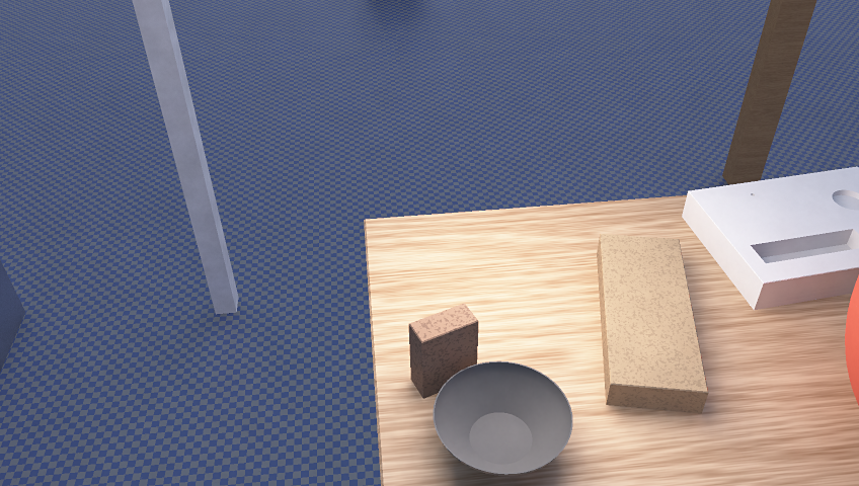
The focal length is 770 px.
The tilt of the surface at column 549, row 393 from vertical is 35 degrees.
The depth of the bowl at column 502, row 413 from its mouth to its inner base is 29 millimeters.
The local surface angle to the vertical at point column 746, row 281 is 0 degrees.
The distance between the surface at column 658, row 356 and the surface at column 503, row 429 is 137 millimeters.
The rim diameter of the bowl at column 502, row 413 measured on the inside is 100 millimeters.
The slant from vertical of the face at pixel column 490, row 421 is 90 degrees.
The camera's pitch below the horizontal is 40 degrees.
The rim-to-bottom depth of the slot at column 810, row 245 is 18 millimeters.
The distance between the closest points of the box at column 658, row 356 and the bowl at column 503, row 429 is 40 millimeters.
